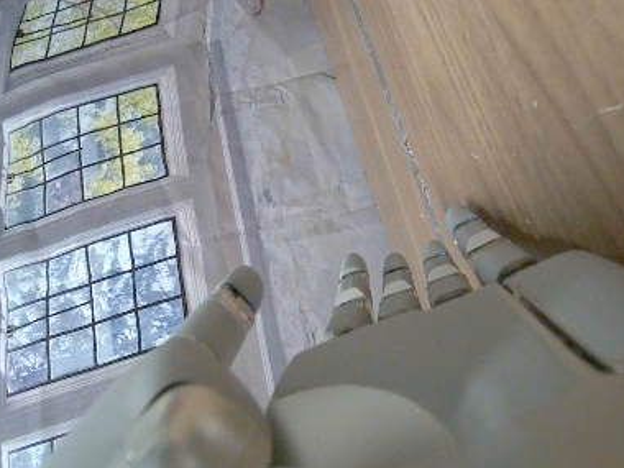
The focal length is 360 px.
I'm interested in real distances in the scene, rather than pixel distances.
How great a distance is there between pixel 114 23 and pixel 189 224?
40.7cm

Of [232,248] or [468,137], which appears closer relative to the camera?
[468,137]

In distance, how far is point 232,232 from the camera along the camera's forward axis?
0.56m

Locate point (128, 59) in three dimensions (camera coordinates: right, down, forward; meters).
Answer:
(-0.318, -0.282, 0.668)

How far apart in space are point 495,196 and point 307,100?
19.20 inches

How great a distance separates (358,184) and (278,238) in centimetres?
14.6

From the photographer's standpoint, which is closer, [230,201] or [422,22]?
[422,22]

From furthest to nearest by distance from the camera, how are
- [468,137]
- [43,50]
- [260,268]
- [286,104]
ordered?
[43,50] → [286,104] → [260,268] → [468,137]

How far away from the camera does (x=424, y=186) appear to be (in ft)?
0.90

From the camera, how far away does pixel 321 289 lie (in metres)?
0.53

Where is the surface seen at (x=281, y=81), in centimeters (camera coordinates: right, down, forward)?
(-4.9, -23.8, 61.8)

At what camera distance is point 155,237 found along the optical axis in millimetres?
570

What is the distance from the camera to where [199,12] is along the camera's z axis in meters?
0.67

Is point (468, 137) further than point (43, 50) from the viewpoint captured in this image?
No

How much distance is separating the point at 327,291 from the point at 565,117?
439 millimetres

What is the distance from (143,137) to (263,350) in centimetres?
37.3

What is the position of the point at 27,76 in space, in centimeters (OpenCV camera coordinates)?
(-50.6, -26.1, 69.9)

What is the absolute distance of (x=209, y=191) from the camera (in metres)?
0.58

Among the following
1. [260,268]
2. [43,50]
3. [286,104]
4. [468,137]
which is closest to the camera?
[468,137]

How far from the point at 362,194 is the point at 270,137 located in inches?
6.79

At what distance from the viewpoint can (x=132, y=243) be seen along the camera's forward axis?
22.57 inches

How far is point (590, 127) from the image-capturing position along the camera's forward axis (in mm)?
95

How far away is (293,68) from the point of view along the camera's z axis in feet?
2.04
